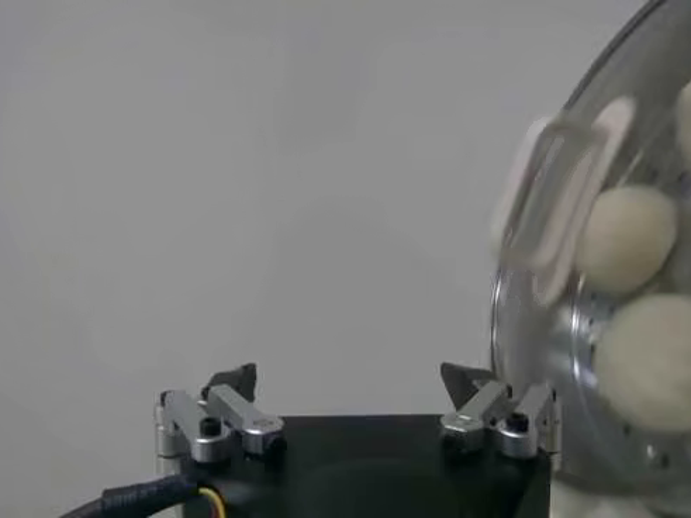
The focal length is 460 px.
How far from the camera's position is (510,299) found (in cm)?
38.6

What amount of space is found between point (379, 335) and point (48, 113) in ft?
1.715

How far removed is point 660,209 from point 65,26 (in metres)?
0.677

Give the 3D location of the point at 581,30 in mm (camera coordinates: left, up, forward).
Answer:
(-283, 274, 565)

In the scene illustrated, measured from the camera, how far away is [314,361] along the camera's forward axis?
625 mm

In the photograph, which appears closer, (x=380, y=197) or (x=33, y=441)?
(x=380, y=197)

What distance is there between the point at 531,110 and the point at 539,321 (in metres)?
0.317

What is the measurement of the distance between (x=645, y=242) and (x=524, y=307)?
0.322ft

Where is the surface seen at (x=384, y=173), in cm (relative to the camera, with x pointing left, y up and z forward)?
(-4.9, 10.8, 59.3)

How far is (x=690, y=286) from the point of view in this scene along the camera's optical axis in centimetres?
30.1

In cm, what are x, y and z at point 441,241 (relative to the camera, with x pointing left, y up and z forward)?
(-12.3, 2.2, 60.4)

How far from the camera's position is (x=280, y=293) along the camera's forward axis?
61.3cm

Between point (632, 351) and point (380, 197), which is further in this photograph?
point (380, 197)

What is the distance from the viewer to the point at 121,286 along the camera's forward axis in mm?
612

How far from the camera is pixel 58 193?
59.6cm

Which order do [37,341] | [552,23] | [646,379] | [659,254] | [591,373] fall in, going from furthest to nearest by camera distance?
[37,341] → [552,23] → [591,373] → [659,254] → [646,379]

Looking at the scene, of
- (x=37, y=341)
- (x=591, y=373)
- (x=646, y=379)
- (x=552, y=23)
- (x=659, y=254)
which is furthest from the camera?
(x=37, y=341)

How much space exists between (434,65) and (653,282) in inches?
14.57

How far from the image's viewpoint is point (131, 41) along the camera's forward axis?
573mm

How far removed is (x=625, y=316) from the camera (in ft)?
0.942

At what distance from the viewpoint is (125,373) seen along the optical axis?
62.7cm

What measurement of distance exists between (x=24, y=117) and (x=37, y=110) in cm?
2.0
